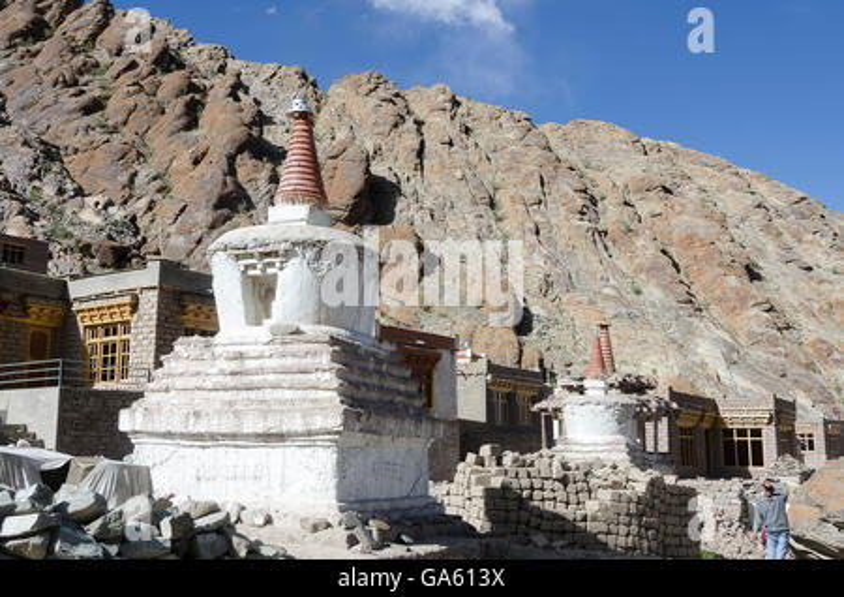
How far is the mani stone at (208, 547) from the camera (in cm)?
749.6
